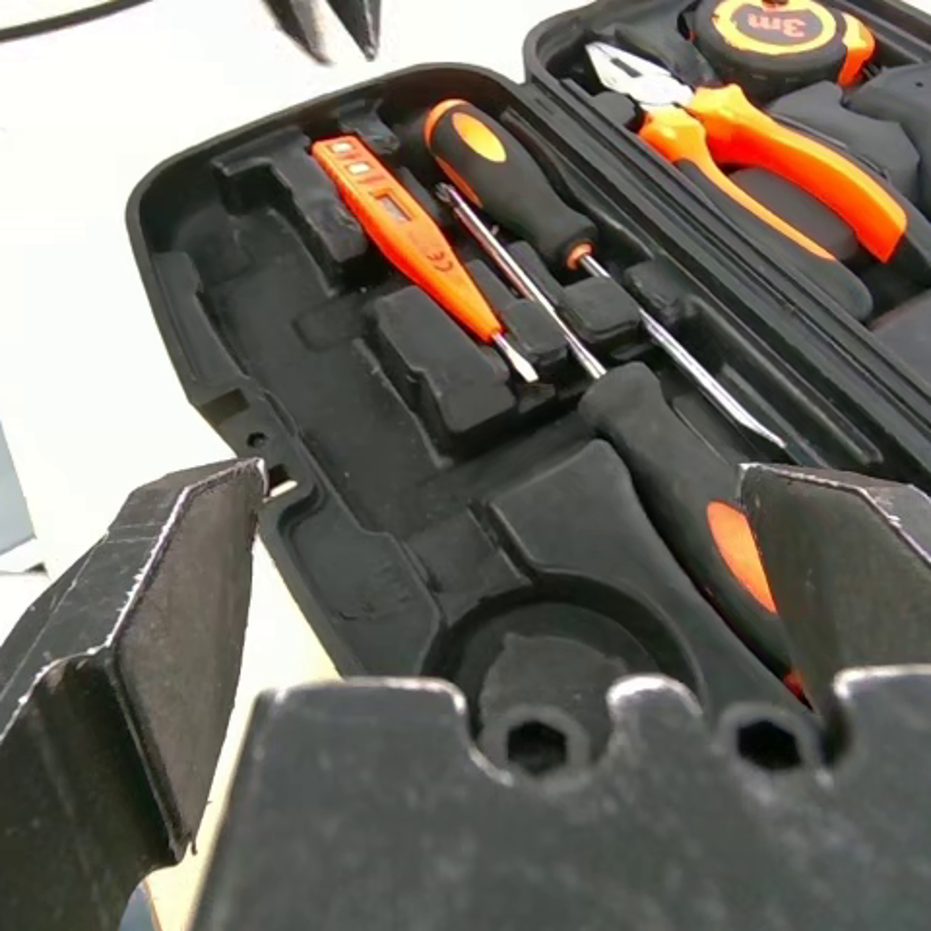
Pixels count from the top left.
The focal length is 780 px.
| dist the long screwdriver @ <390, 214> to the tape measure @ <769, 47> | 16cm |
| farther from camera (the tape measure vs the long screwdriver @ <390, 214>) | the tape measure |
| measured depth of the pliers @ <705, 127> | 26cm |
